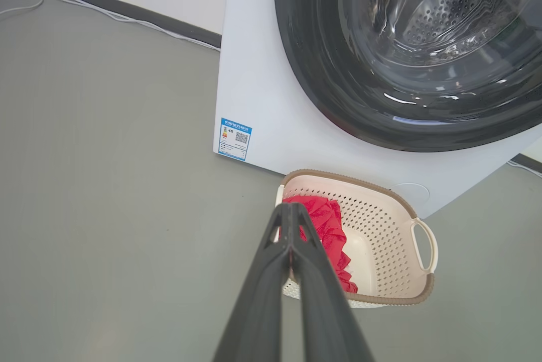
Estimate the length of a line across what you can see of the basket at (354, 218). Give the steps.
Real span: about 28.6 cm
Opposite edges: (319, 171), (417, 303)
Span in pixels = sqrt((417 - 319)^2 + (303 - 171)^2) = 164 px
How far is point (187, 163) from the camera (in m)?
0.588
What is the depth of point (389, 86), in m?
0.409
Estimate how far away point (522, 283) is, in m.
0.675
